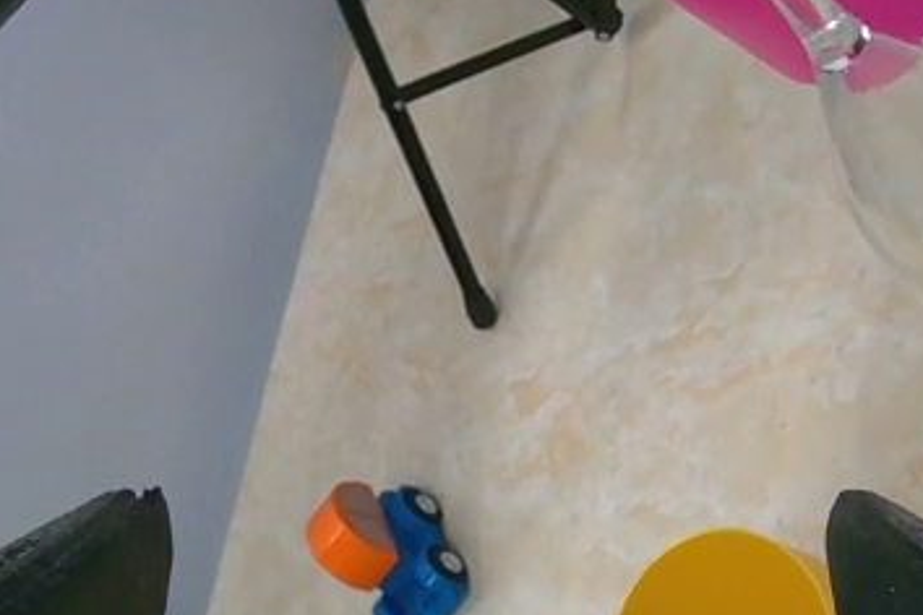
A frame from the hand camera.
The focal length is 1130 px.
Prompt: How wide is the blue toy car, so I know how far to open the claw in centimetres? Just the number.
Response: 7.2

Prompt: how long is the blue toy car
(in centimetres) Just the number.
Response: 10.2

Prompt: What's the camera depth reading for the blue toy car in centimetres? Just the number.
Response: 66.9

